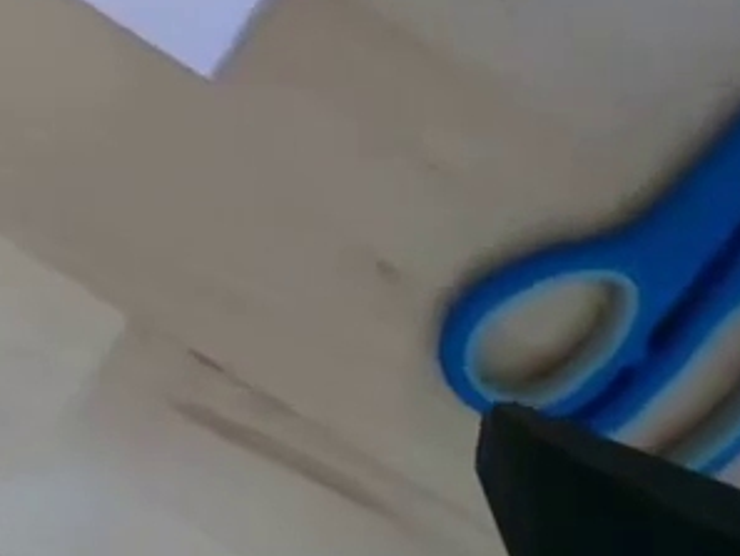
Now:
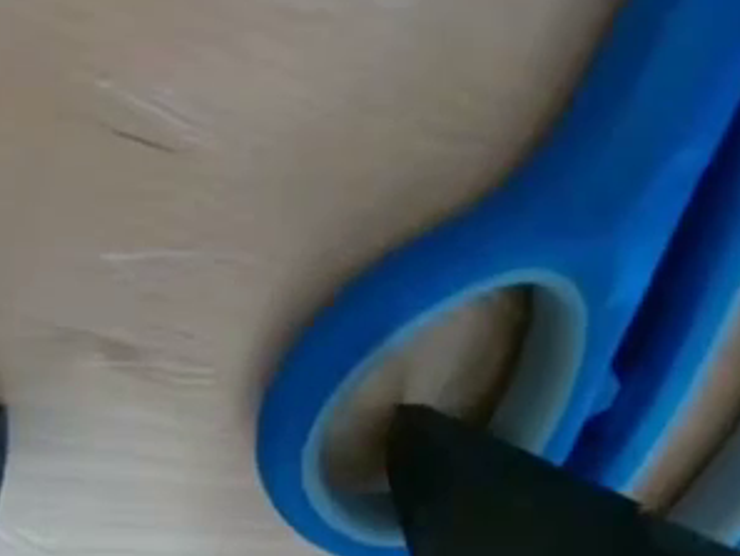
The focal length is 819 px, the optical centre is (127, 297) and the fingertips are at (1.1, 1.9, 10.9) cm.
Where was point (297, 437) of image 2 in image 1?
[463, 337]
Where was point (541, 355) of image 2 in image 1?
[610, 325]
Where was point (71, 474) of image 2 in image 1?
[334, 327]
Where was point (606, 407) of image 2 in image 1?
[636, 364]
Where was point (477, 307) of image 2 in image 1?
[584, 288]
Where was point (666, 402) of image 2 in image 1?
[668, 370]
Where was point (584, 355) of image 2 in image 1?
[629, 330]
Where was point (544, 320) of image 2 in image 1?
[618, 305]
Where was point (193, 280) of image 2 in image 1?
[435, 238]
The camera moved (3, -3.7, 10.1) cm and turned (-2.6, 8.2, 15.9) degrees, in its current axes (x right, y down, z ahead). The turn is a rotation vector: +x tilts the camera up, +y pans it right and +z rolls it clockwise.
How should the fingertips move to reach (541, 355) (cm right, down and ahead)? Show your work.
In image 1: (610, 325)
Lens distortion: small
Without the rotation = (610, 325) rotated by (2.6, -8.2, -15.9) degrees = (451, 178)
Shift in y = 178 - 355 = -177 px
Pixels from centre = 178 - 297 = -119 px
Depth = (focal length * move down - pixels from centre * move ahead) / shift = (819 * (-3.7) - (-119) * 10.1) / (-177) = (-3030.3 - (-1201.9)) / (-177) = -1828.4 / (-177) = 10.3 cm
Right of the camera = (x - centre x) * depth / focal length = (541 - 127) * 10.3 / 819 = 5.2 cm
Down from the camera = (y - centre y) * depth / focal length = (355 - 297) * 10.3 / 819 = 0.7 cm
Offset = (right, down, depth) - fingertips = (5.2, 0.7, 10.3) - (1.1, 1.9, 10.9) = (4.1, -1.2, -0.6) cm
Between the fingers? maybe
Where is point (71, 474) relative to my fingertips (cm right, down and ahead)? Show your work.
In image 1: (334, 327)
Lens distortion: small
Without the rotation = (334, 327) rotated by (2.6, -8.2, -15.9) degrees = (210, 249)
Shift in y = 249 - 474 = -225 px
Pixels from centre = 249 - 297 = -48 px
Depth = (focal length * move down - pixels from centre * move ahead) / shift = (819 * (-3.7) - (-48) * 10.1) / (-225) = (-3030.3 - (-484.8)) / (-225) = -2545.5 / (-225) = 11.3 cm
Right of the camera = (x - centre x) * depth / focal length = (71 - 127) * 11.3 / 819 = -0.8 cm
Down from the camera = (y - centre y) * depth / focal length = (474 - 297) * 11.3 / 819 = 2.4 cm
Offset = (right, down, depth) - fingertips = (-0.8, 2.4, 11.3) - (1.1, 1.9, 10.9) = (-1.9, 0.5, 0.4) cm
Between the fingers? yes
